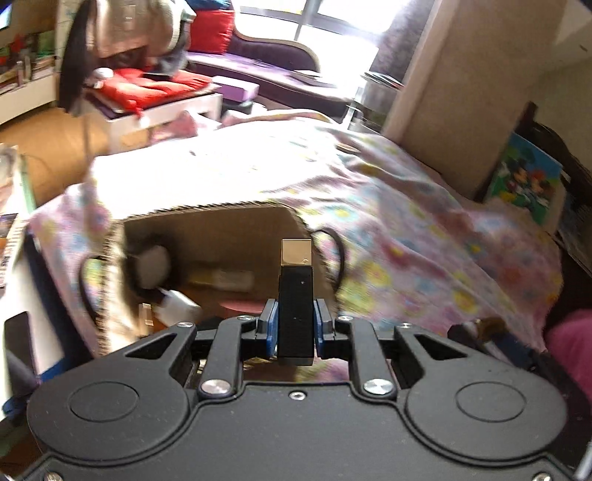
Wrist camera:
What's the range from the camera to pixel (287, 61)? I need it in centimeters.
That's 150.2 centimeters.

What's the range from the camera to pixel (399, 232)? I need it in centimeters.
That's 51.7 centimeters.

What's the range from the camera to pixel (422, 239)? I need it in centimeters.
That's 52.1 centimeters.

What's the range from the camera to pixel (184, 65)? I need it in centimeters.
That's 85.4 centimeters.

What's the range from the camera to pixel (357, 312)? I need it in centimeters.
That's 36.8 centimeters.

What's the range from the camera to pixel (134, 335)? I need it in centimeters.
That's 22.5 centimeters.

